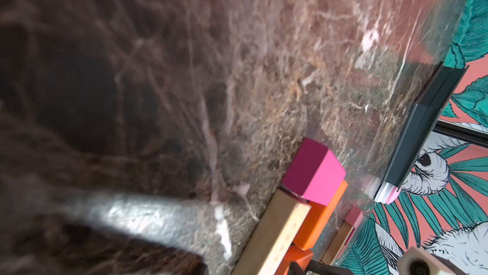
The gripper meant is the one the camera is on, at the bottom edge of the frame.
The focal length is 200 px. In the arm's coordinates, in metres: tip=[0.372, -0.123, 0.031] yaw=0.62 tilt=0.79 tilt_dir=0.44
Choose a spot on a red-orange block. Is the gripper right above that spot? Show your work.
Red-orange block: at (297, 255)
Spot straight below the gripper: (225, 250)
Gap right in the image ≈ 0.058 m
Gap up in the image ≈ -0.053 m
Image right, in the arm's axes = (cos(yaw), sin(yaw)) = (cos(0.62), sin(0.62)) = (0.814, 0.581)
Image up, in the arm's axes = (-sin(yaw), cos(yaw)) = (-0.581, 0.814)
Move = gap right * image right + gap up * image up = 0.058 * (0.814, 0.581) + (-0.053) * (-0.581, 0.814) = (0.078, -0.009) m
Goal = tip + move = (0.372, -0.123) + (0.078, -0.009) = (0.450, -0.132) m
Length of the move = sqrt(0.078^2 + (-0.009)^2) = 0.079 m
Lined up (within 0.02 m)? 0.079 >= 0.02, so no
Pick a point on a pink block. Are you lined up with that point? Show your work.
Pink block: at (314, 175)
Spot straight below the gripper: (225, 250)
Gap right in the image ≈ 0.048 m
Gap up in the image ≈ 0.028 m
Image right, in the arm's axes = (cos(yaw), sin(yaw)) = (cos(0.62), sin(0.62)) = (0.814, 0.581)
Image up, in the arm's axes = (-sin(yaw), cos(yaw)) = (-0.581, 0.814)
Move = gap right * image right + gap up * image up = 0.048 * (0.814, 0.581) + 0.028 * (-0.581, 0.814) = (0.023, 0.051) m
Goal = tip + move = (0.372, -0.123) + (0.023, 0.051) = (0.395, -0.072) m
Length of the move = sqrt(0.023^2 + 0.051^2) = 0.056 m
Lined up (within 0.02 m)? 0.056 >= 0.02, so no
